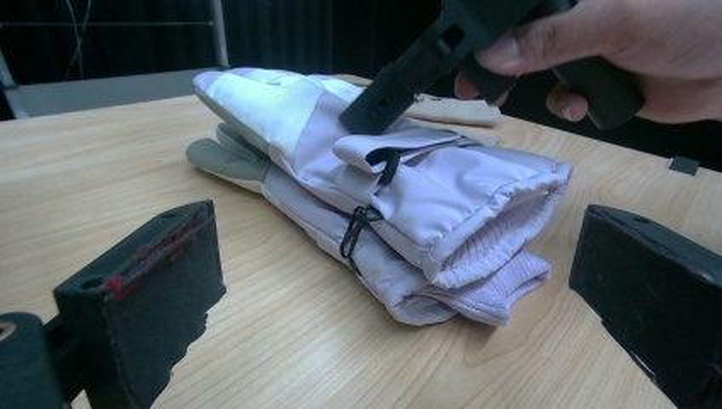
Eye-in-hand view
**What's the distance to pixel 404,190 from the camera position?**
The depth is 15.9 cm.

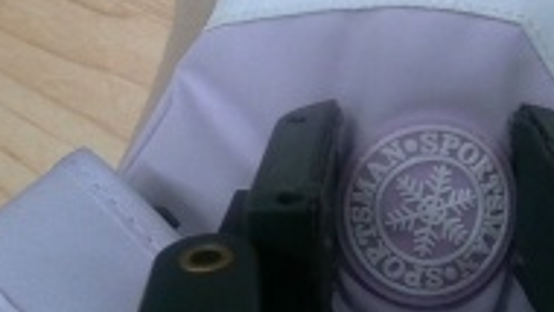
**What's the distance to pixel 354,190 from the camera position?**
The depth is 9.2 cm.

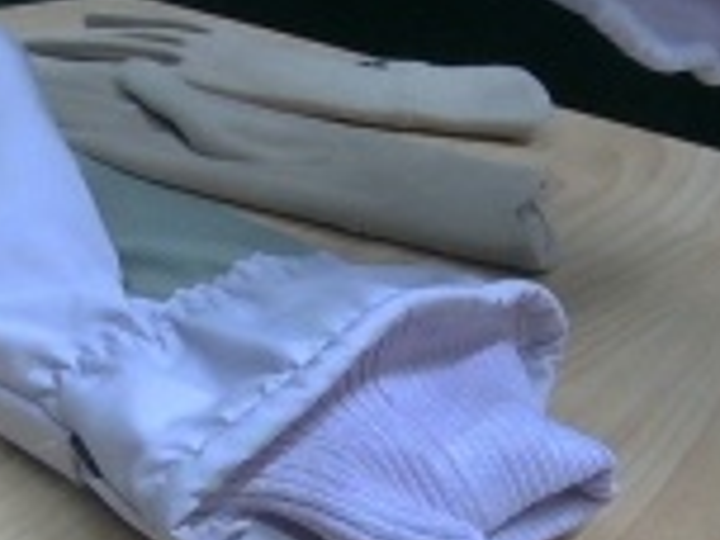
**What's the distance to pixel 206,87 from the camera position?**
The depth is 45.2 cm.

